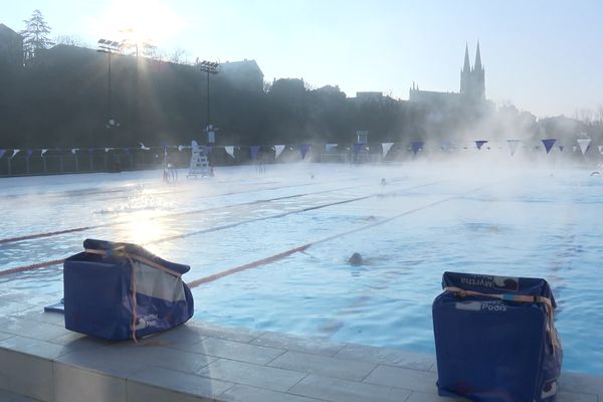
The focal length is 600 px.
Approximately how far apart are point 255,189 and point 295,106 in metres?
47.5

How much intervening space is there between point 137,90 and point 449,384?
4954 centimetres

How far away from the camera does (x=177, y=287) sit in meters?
4.38

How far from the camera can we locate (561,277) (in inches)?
286

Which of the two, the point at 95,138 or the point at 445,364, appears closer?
the point at 445,364

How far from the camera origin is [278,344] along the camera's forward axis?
157 inches

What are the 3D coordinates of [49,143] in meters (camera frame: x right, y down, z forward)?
(-16.79, -3.85, 39.94)

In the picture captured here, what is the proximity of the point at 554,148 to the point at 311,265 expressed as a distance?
4168 centimetres

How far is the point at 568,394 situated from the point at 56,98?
4430cm

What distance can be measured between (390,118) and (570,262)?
222 feet

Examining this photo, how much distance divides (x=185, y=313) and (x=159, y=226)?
306 inches

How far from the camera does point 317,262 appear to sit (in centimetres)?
827

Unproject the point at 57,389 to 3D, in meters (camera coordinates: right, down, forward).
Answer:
(-1.46, 1.13, 3.59)

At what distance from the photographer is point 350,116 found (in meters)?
72.5

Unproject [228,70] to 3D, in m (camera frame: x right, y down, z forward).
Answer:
(-9.63, -17.21, 79.19)

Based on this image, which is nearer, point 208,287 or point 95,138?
point 208,287

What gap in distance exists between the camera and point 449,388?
9.75 feet

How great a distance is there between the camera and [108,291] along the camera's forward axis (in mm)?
3926

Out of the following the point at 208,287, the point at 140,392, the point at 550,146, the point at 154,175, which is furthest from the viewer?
the point at 154,175

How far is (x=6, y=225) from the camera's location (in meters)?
11.9

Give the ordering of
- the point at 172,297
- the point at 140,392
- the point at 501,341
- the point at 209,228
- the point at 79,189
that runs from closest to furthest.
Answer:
1. the point at 501,341
2. the point at 140,392
3. the point at 172,297
4. the point at 209,228
5. the point at 79,189

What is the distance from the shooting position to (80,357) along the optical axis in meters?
3.70

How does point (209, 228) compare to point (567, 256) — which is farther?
point (209, 228)
